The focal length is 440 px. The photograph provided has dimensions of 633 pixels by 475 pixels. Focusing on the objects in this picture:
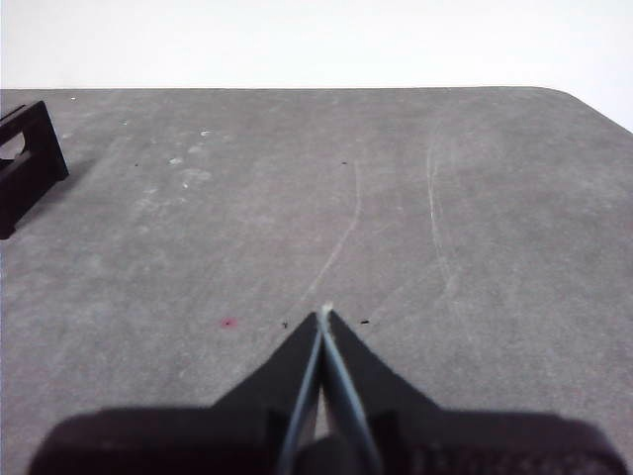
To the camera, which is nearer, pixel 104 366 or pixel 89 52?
pixel 104 366

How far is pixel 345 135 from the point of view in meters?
0.55

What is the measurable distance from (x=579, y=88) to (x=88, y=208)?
0.71m

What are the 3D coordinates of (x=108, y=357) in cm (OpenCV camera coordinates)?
(-12.9, 7.3, 26.7)

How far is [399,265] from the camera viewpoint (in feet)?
1.12

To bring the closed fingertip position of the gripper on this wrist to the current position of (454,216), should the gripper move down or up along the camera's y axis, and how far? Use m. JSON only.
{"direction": "up", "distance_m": 0.044}

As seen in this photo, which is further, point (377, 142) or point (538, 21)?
point (538, 21)

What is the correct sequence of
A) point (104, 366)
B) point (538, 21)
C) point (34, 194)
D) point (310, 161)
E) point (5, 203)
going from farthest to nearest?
point (538, 21) > point (310, 161) > point (34, 194) > point (5, 203) > point (104, 366)

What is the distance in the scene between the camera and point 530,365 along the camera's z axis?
0.26m

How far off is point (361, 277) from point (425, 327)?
0.204ft

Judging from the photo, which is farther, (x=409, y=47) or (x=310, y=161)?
(x=409, y=47)

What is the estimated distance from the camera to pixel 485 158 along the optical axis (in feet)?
1.62

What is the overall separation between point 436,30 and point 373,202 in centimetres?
38.0

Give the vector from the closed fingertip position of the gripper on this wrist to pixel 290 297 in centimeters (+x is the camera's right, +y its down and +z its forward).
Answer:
(-2.4, 1.7, 17.7)

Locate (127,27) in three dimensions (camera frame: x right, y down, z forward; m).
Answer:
(-0.287, -0.304, 0.651)

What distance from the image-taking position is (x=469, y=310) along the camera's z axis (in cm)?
30.1

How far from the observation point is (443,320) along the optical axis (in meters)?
0.29

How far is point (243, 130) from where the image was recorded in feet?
1.85

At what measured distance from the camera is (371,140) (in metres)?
0.54

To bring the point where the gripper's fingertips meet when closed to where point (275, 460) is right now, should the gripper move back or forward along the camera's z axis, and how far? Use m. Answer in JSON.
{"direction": "back", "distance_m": 0.069}

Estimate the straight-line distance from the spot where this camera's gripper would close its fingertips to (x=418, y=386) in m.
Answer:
0.14

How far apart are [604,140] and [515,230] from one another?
0.853ft

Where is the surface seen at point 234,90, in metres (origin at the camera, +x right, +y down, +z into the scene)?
(-0.141, -0.229, 0.703)

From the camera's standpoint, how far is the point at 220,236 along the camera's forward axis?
1.222ft

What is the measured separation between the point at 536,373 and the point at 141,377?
8.91 inches

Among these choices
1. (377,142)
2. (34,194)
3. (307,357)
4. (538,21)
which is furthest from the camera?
(538,21)

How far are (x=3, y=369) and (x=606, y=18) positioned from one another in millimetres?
812
